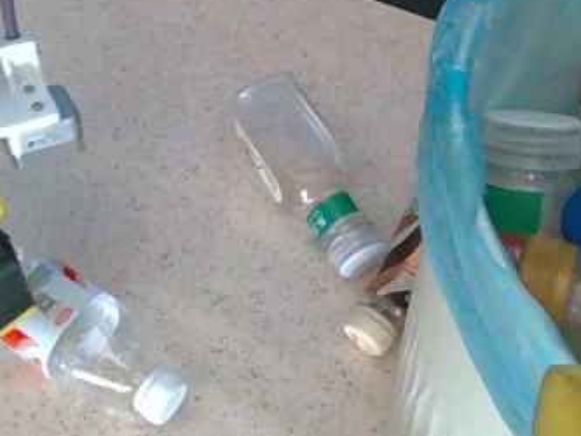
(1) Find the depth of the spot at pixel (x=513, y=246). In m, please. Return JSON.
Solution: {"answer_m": 0.288}
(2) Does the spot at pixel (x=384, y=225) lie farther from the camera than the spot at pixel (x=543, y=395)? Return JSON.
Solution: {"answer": true}
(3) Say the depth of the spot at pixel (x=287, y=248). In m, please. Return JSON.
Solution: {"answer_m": 0.520}
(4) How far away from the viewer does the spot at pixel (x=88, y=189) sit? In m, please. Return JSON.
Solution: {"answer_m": 0.543}
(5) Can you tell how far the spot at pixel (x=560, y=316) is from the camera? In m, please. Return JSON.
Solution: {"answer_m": 0.252}
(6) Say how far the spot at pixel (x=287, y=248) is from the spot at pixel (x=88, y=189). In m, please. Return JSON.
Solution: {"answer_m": 0.169}
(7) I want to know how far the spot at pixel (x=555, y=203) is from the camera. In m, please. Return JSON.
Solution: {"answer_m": 0.284}
